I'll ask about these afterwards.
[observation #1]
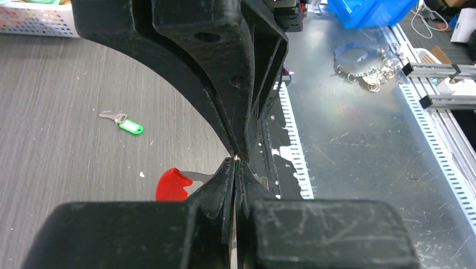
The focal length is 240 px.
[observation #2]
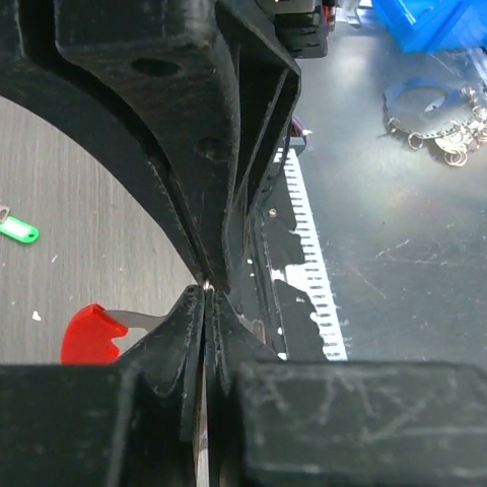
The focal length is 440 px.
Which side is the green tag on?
left
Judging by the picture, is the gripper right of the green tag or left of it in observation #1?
right
